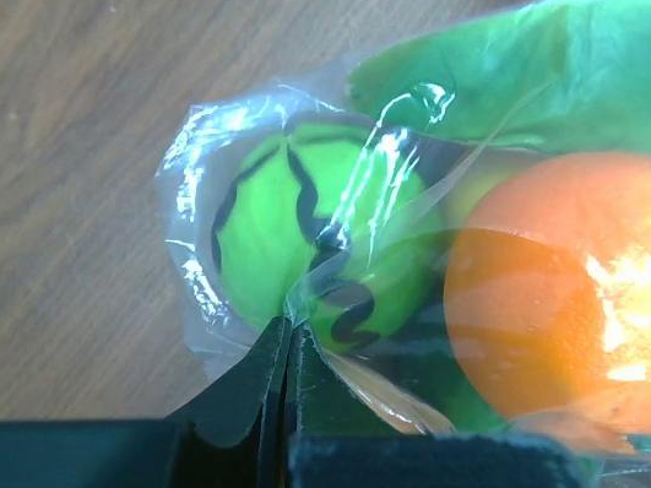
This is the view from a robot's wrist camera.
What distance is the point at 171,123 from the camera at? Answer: Approx. 21.2 centimetres.
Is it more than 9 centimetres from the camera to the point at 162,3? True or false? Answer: True.
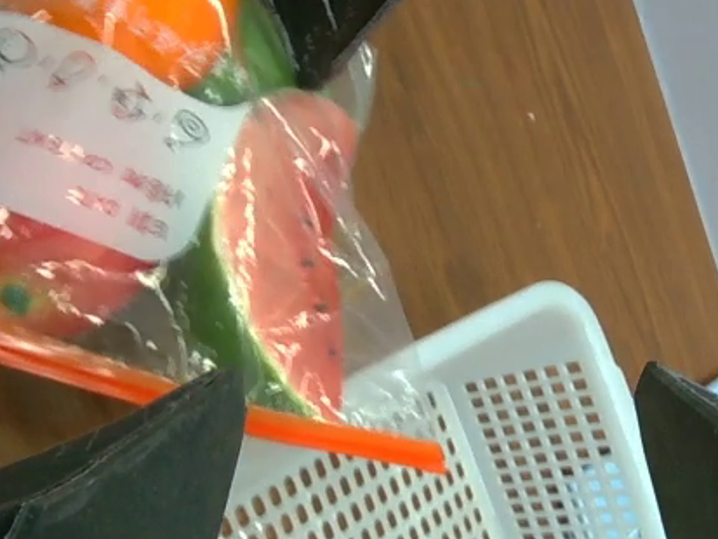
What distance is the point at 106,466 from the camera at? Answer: Approx. 9.4 centimetres.
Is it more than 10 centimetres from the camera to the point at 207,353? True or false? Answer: True.
